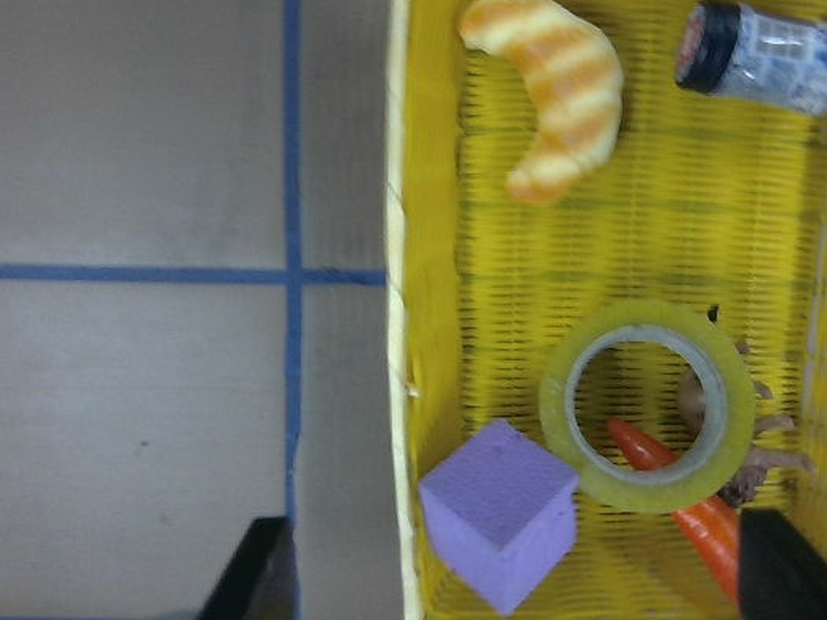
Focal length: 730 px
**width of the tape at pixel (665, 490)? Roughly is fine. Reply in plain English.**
To fit around the tape at pixel (665, 490), the fingers should spread 11 centimetres.

